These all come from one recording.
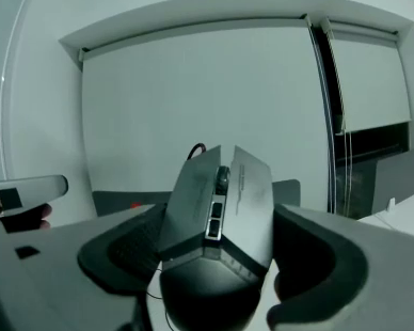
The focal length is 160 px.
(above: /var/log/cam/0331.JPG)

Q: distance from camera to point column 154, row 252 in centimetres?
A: 10.0 cm.
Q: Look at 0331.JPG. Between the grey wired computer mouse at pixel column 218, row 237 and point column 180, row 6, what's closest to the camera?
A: The grey wired computer mouse at pixel column 218, row 237.
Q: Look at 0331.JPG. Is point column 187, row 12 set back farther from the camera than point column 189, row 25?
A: No.
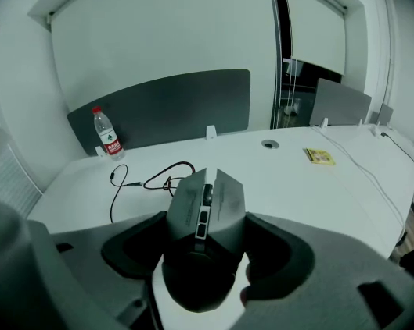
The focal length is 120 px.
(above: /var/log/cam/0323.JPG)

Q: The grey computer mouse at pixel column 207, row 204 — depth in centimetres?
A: 10.3 cm.
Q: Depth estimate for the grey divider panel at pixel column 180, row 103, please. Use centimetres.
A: 36.4 cm.
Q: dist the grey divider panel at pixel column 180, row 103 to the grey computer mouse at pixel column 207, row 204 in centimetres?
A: 37.0 cm.
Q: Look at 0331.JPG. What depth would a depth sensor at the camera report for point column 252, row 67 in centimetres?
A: 58.4 cm.
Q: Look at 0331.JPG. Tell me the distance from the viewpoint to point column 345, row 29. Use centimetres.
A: 48.8 cm.
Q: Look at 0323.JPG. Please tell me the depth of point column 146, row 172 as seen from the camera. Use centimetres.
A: 34.8 cm.
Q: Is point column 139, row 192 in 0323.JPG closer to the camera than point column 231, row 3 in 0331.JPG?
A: Yes.
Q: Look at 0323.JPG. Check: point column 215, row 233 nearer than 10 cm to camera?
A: Yes.
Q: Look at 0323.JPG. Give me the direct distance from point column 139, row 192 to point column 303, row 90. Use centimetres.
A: 104.7 cm.
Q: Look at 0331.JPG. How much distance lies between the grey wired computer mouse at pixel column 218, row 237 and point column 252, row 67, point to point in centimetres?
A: 69.5 cm.
